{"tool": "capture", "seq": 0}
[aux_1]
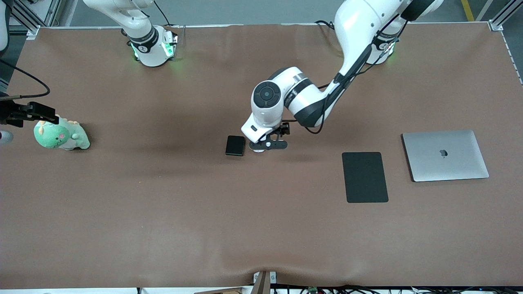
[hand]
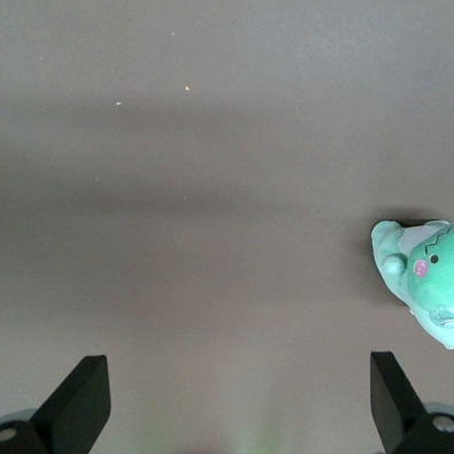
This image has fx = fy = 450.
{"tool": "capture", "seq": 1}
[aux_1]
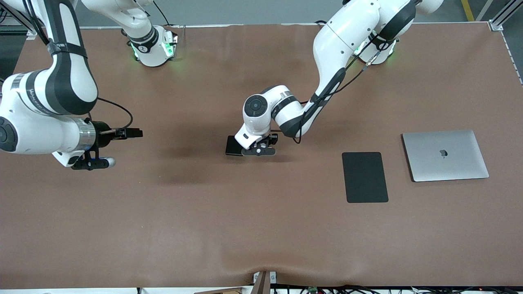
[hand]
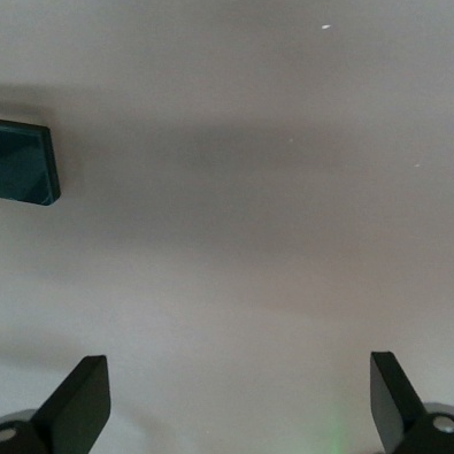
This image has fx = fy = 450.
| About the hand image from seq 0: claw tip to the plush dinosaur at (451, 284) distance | 309 mm. |
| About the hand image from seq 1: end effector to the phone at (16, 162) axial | 290 mm. |
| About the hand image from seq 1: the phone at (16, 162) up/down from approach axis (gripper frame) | Up: 64 mm. |
